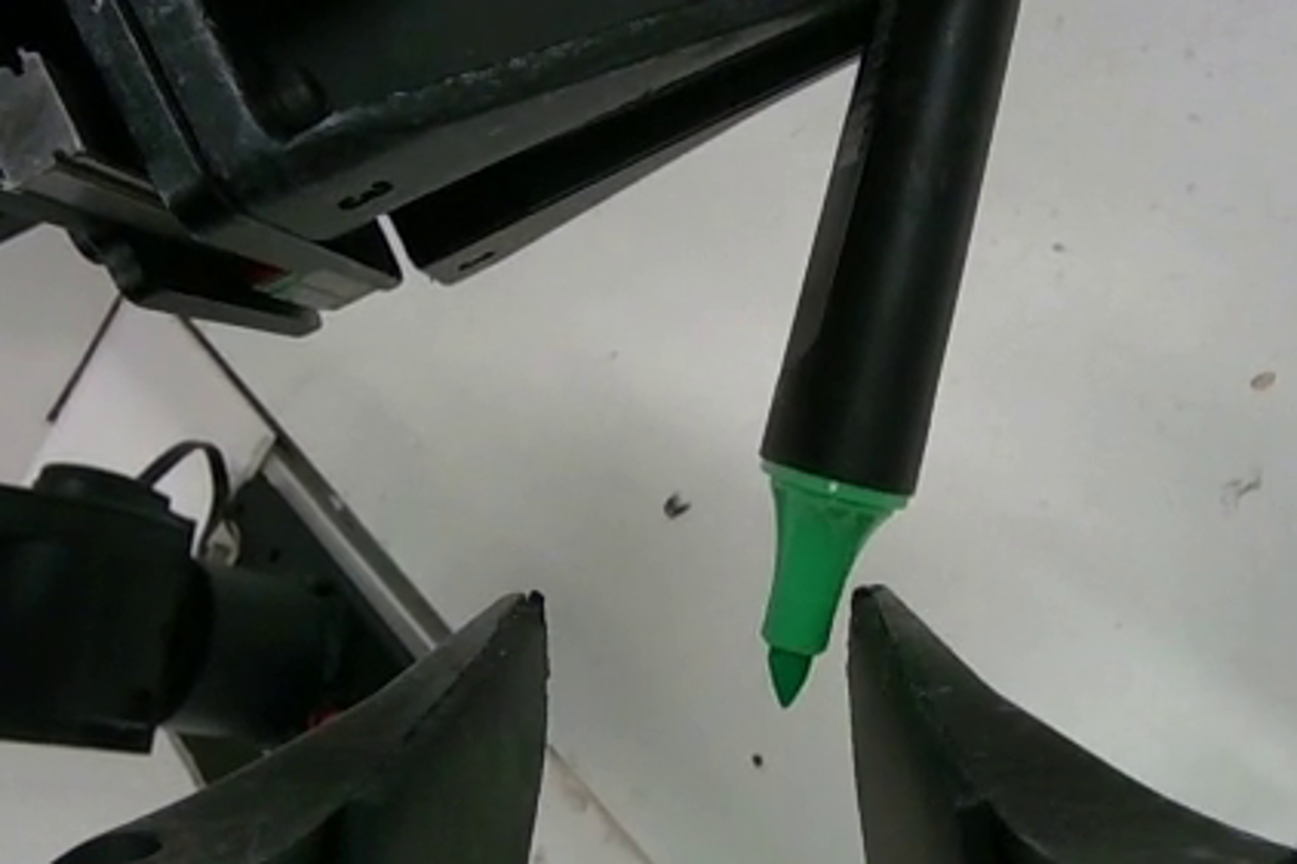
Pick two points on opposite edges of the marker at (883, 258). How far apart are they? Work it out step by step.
Physical size ≈ 1.6 cm
Edge pixels: (815, 243), (959, 276)
Size in the image = √((959 - 815)² + (276 - 243)²) = 148 px
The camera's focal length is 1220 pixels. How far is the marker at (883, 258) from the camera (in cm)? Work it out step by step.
Depth = focal length × physical size / size in the image = 1220 × 1.6 / 148 = 13.2 cm
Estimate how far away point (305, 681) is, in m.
0.44
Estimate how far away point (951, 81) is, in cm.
12.8
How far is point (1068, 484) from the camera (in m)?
0.32
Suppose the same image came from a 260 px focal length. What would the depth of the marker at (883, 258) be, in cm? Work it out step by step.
Depth = focal length × physical size / size in the image = 260 × 1.6 / 148 = 2.8 cm
